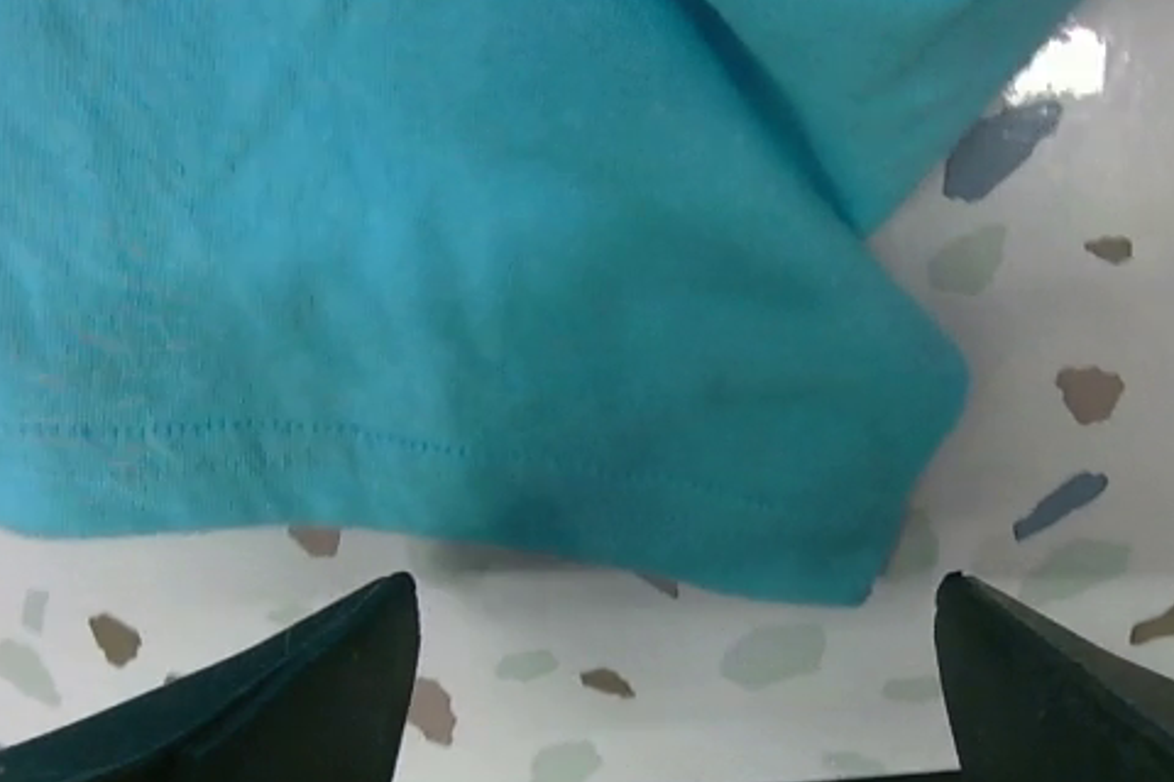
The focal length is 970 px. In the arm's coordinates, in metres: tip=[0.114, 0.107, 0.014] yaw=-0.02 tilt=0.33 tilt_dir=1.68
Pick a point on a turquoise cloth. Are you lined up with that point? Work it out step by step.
Turquoise cloth: at (424, 208)
Where the gripper would land: (678, 570)
Offset right in the image ≈ -0.032 m
Offset up in the image ≈ 0.058 m
Image right, in the arm's axes = (cos(yaw), sin(yaw)) = (cos(-0.02), sin(-0.02)) = (1.000, -0.020)
Image up, in the arm's axes = (-sin(yaw), cos(yaw)) = (0.020, 1.000)
Move = offset right × image right + offset up × image up = -0.032 × (1.000, -0.020) + 0.058 × (0.020, 1.000) = (-0.031, 0.059) m
Target = tip + move = (0.114, 0.107) + (-0.031, 0.059) = (0.083, 0.166) m
Distance to move = √((-0.031)² + 0.059²) = 0.067 m
Lined up (within 0.02 m)? 0.067 ≥ 0.02, so no
